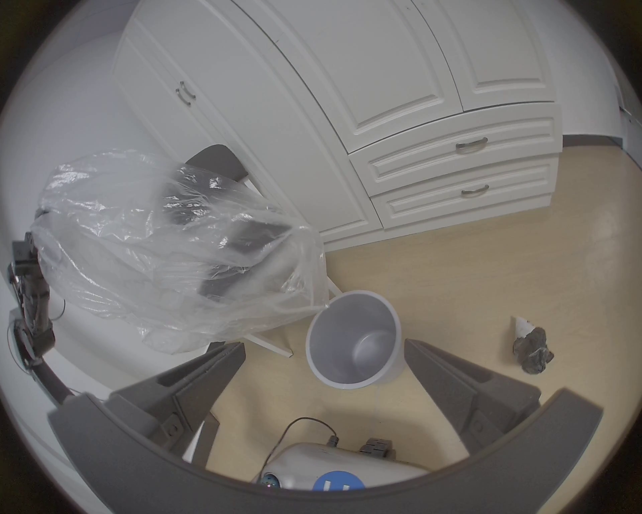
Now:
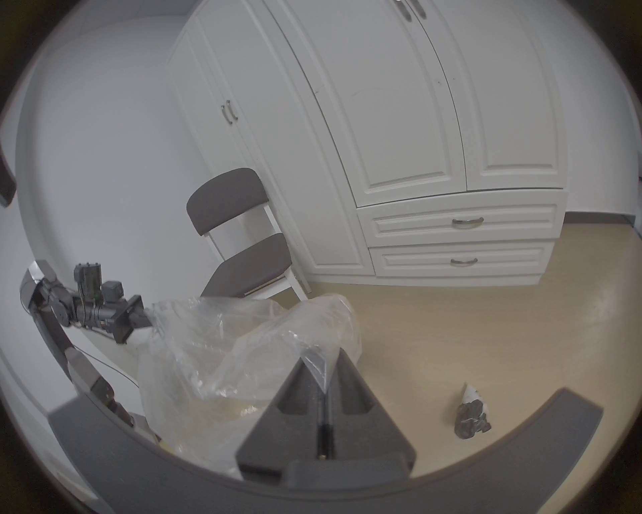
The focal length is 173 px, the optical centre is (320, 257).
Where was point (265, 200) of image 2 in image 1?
[244, 175]
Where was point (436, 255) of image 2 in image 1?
[445, 189]
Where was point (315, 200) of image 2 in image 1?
[300, 159]
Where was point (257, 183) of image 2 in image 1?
[231, 157]
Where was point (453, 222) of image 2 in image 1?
[457, 147]
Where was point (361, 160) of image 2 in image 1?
[342, 99]
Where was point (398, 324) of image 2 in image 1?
[422, 273]
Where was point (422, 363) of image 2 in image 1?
[461, 307]
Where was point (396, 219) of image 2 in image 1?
[395, 156]
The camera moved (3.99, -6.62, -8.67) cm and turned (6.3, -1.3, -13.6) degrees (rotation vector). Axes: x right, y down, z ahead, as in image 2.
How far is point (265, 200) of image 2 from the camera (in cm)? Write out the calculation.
Match in image 1: (244, 175)
Lens distortion: too large to triangulate
Depth ≈ 76.5 cm
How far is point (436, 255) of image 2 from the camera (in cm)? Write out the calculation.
Match in image 1: (445, 189)
Lens distortion: too large to triangulate
Depth ≈ 62.1 cm
